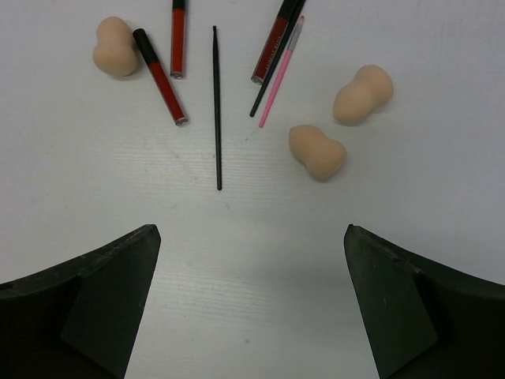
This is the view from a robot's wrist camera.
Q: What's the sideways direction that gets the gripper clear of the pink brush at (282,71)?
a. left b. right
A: a. left
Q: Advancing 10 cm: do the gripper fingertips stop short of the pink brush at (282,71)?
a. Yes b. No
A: a. Yes
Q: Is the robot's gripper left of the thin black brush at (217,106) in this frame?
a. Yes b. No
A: b. No
